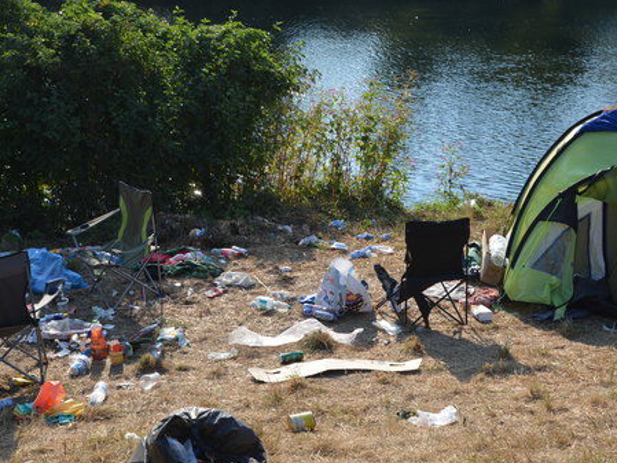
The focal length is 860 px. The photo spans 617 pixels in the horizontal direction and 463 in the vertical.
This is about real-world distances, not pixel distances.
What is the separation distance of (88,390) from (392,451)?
2343 millimetres

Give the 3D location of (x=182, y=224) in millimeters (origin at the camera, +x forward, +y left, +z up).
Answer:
(9862, 1453, 79)

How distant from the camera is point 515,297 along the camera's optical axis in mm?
7800

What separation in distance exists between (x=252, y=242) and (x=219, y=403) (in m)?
4.12

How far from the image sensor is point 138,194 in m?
7.98

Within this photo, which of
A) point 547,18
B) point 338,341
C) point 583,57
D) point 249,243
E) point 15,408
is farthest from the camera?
point 547,18

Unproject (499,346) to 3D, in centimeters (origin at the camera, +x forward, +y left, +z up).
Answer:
(685, -153, -92)

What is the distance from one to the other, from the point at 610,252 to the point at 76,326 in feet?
15.8

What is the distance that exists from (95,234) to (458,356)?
16.0 ft

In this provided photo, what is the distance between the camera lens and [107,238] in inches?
385

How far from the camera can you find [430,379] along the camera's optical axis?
623cm

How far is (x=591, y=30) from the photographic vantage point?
110 ft

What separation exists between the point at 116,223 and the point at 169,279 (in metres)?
1.96

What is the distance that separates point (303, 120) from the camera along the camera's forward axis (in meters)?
12.1

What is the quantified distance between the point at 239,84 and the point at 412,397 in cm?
589

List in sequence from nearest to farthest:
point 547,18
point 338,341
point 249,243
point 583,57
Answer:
point 338,341 < point 249,243 < point 583,57 < point 547,18

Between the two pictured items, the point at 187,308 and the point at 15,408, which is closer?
the point at 15,408

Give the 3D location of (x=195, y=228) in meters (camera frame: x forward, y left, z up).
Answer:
(9.82, 1.29, 0.03)

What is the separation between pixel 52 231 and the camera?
33.3 feet

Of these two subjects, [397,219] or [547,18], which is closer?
[397,219]

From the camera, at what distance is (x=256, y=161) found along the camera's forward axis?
36.7ft

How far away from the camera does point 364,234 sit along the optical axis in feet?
34.2

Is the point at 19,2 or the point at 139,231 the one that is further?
the point at 19,2
